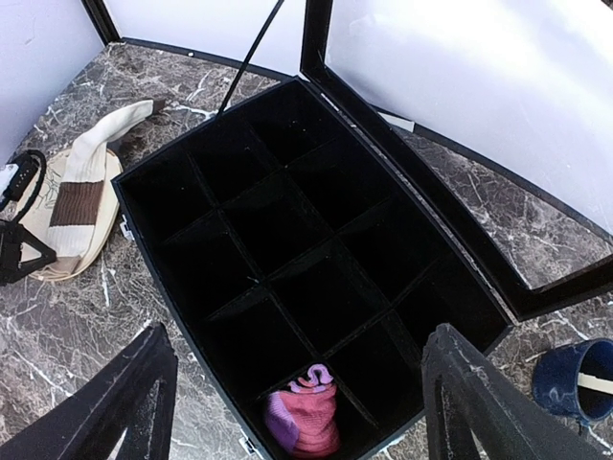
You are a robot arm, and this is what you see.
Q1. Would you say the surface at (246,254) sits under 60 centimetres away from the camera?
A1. yes

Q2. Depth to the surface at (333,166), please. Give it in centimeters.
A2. 38.0 centimetres

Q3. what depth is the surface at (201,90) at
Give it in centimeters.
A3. 44.7 centimetres

